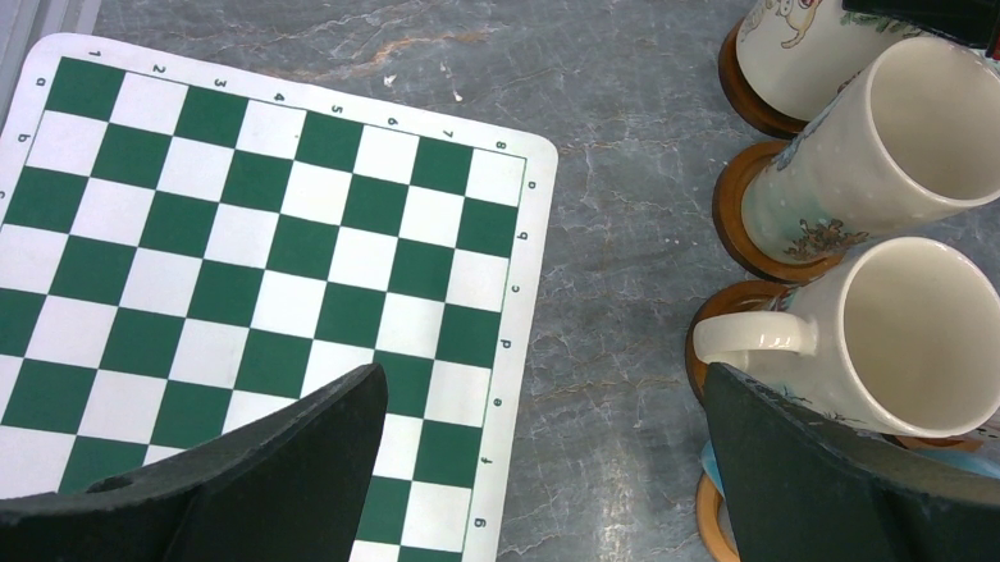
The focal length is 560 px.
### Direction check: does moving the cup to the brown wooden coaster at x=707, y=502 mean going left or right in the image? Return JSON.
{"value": "left"}

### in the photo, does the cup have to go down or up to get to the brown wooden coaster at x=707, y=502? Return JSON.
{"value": "down"}

